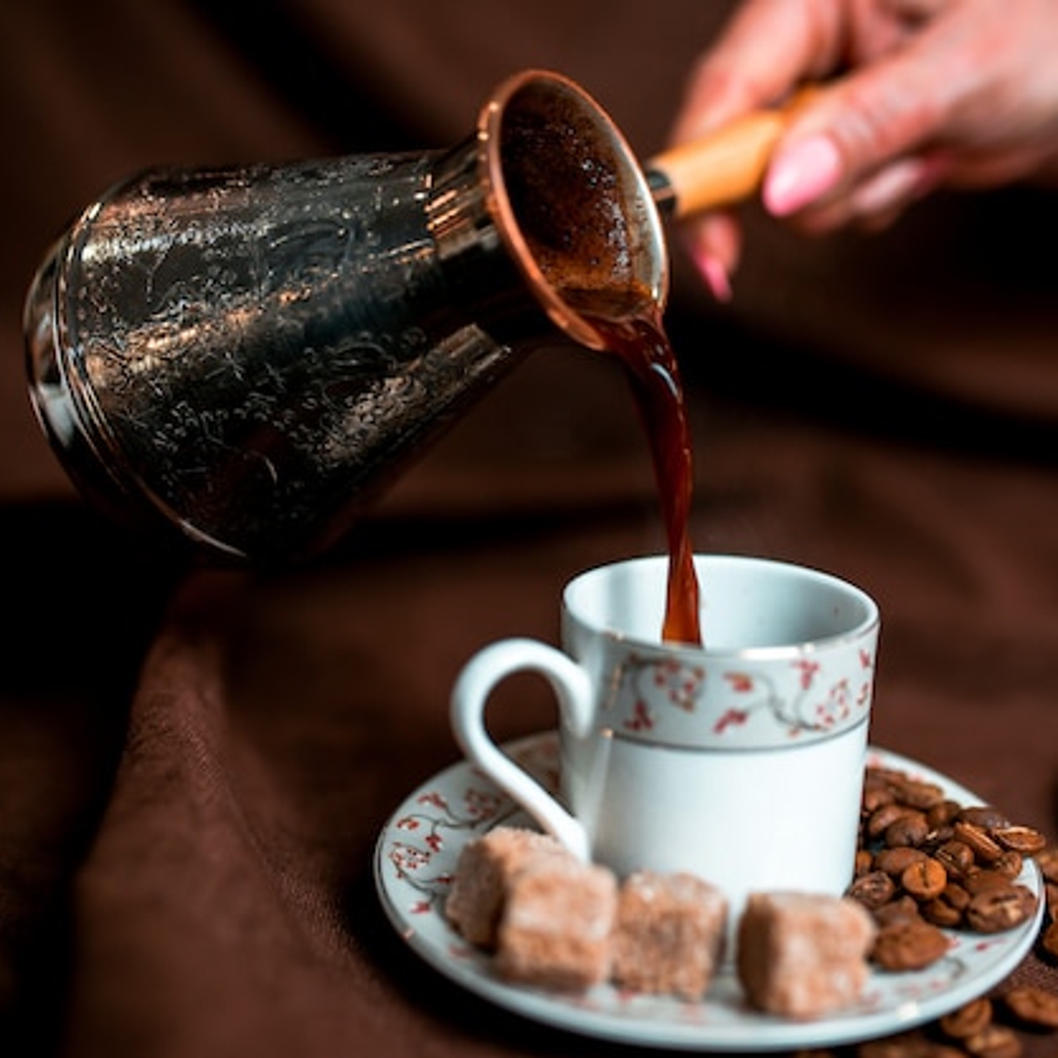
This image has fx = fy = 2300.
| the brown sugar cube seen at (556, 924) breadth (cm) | 2.2 |
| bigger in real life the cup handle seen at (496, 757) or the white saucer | white saucer |
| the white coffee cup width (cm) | 5.6 |
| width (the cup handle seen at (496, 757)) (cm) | 2.4 |
